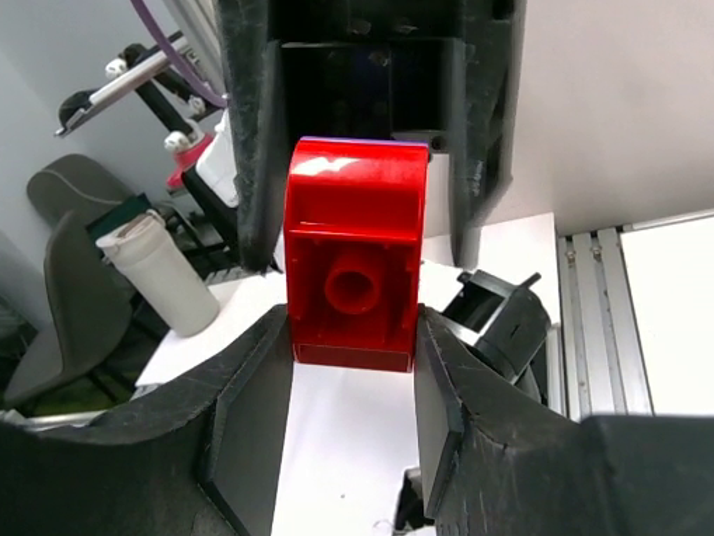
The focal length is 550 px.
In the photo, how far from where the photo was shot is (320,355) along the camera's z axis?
0.145 metres

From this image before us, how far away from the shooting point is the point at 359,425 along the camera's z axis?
58.0 cm

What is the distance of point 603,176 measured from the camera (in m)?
0.645

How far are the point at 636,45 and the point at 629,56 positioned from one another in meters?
0.012

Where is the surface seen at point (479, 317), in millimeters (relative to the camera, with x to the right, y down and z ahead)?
(92, 37, 416)

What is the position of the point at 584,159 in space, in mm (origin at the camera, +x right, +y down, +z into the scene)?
(270, -129, 639)

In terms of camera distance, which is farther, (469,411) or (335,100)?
(335,100)

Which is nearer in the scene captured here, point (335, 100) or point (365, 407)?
point (335, 100)

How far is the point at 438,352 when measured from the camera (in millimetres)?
115

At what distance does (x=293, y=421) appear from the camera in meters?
0.624

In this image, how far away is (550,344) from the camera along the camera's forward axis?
0.558 meters

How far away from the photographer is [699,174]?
0.613 metres

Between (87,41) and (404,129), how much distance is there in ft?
8.336

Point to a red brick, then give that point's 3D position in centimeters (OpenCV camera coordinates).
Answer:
(352, 253), at (-0.1, -0.4, 13.0)

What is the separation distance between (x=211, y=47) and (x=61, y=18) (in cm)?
206.9

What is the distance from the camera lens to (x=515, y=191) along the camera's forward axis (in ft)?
2.266

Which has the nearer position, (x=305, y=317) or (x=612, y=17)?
(x=305, y=317)

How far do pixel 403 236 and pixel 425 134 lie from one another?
0.090m
